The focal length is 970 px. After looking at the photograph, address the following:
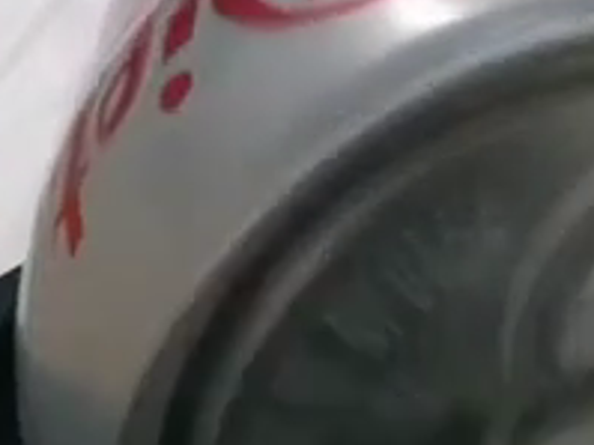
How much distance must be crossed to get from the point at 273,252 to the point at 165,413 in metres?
0.013

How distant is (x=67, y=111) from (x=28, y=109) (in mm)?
11

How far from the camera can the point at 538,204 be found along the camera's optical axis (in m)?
0.057

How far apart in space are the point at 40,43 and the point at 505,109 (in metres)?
0.233

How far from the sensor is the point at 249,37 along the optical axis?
0.063 metres

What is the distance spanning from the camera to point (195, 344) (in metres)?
0.061

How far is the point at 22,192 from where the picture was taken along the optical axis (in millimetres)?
244

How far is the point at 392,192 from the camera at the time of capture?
57 millimetres

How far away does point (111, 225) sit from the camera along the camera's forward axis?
0.066 m

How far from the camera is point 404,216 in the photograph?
5.8cm

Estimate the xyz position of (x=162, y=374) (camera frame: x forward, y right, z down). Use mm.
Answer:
(62, -8, 9)

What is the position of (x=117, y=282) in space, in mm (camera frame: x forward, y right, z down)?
(65, -12, 4)

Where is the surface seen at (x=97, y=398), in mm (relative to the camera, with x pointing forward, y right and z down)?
(65, -13, 11)

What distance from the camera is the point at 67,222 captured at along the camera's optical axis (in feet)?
0.234

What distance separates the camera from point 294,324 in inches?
2.37
